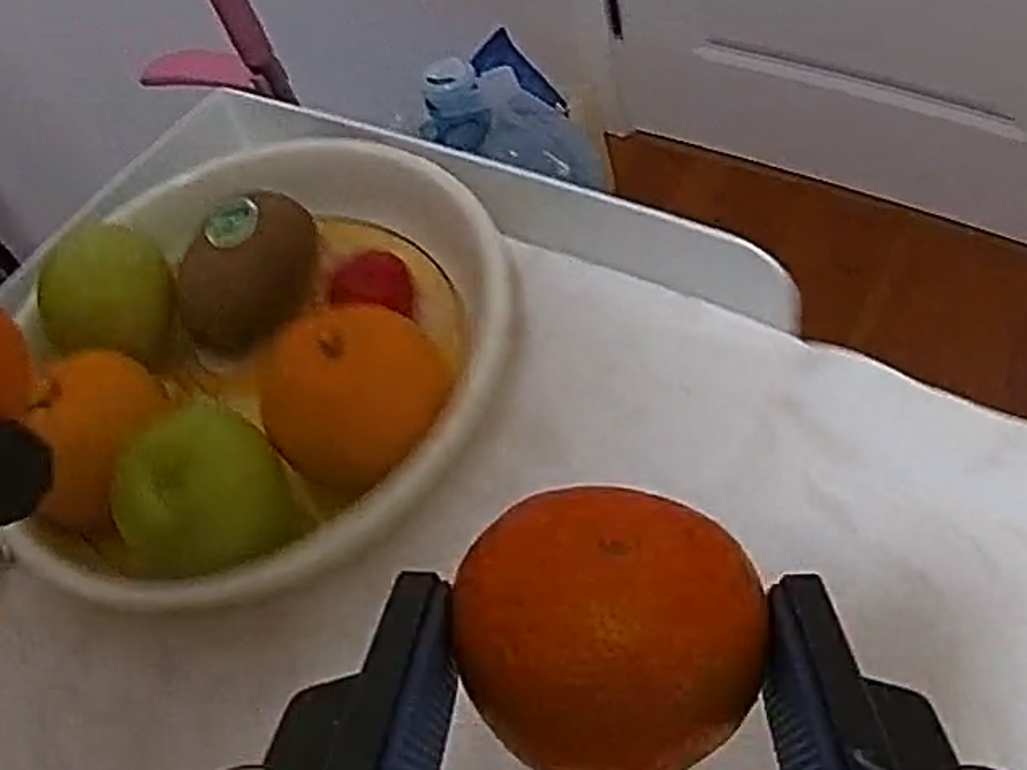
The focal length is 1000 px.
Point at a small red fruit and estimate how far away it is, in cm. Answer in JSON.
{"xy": [377, 277], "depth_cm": 32.5}
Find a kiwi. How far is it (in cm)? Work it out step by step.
Location: (243, 277)
Endpoints: (247, 196), (247, 348)
Size in pixels = 348 - 196 = 152 px
Real size ≈ 5.4 cm
Depth = focal length * real size / size in pixels = 1000 * 5.4 / 152 = 35.5 cm
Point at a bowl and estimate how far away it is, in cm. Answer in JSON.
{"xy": [351, 181], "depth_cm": 36.9}
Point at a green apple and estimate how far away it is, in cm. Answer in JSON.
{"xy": [198, 481], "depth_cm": 25.2}
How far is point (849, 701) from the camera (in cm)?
8.6
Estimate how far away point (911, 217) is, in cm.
137.0
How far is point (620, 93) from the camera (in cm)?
151.5
